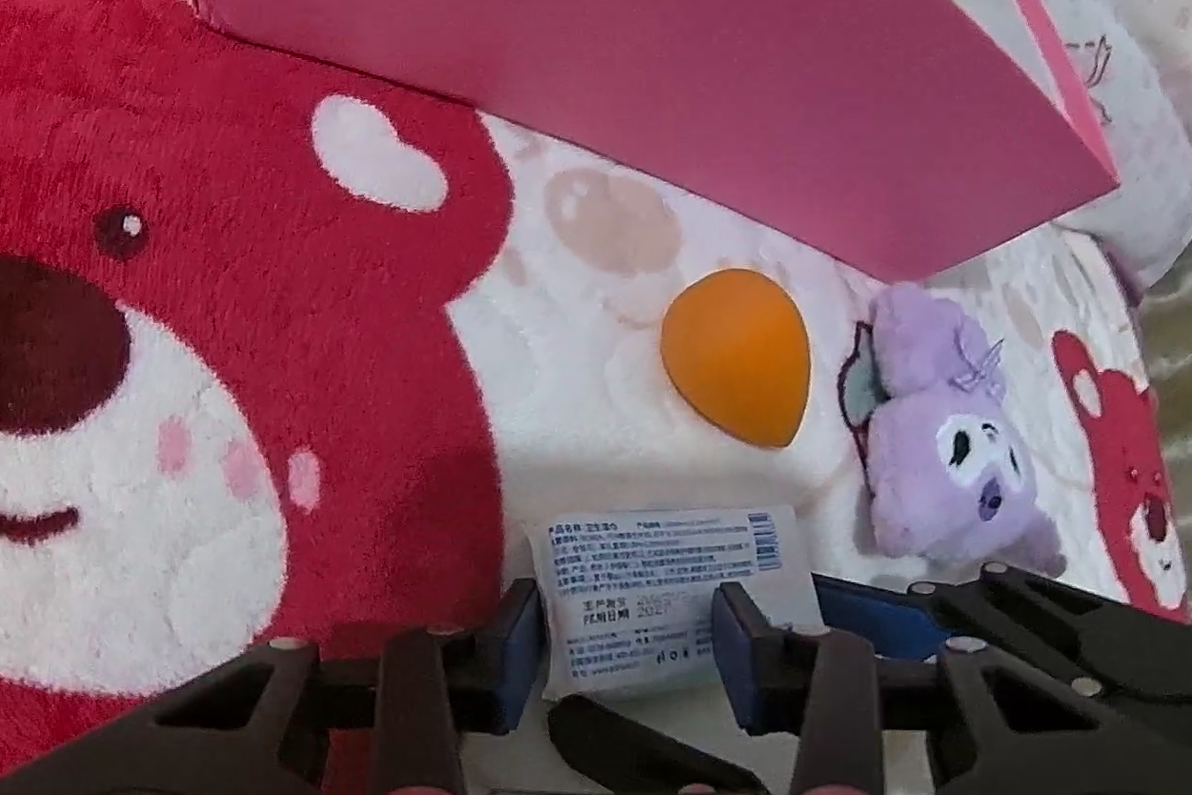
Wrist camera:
depth from camera for the orange egg-shaped sponge
0.181 m
Can you estimate how wide the orange egg-shaped sponge actually is?
0.041 m
From where the camera stands, is the white tissue packet or the purple plush toy closer?
the white tissue packet
What distance separates the pink box from the camera?
0.151 m
